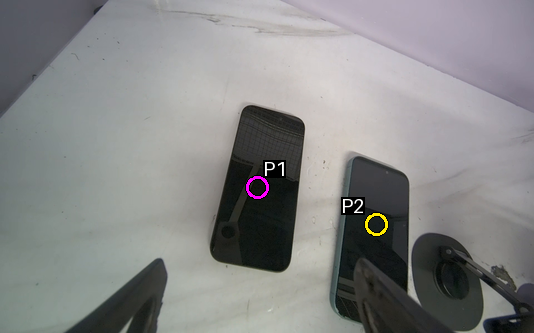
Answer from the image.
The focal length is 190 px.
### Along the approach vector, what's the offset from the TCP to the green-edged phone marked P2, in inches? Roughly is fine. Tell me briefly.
Approx. 3in.

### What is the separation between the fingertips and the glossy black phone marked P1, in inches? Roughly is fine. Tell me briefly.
roughly 4in

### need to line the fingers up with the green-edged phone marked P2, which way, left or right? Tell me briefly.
Looks like right.

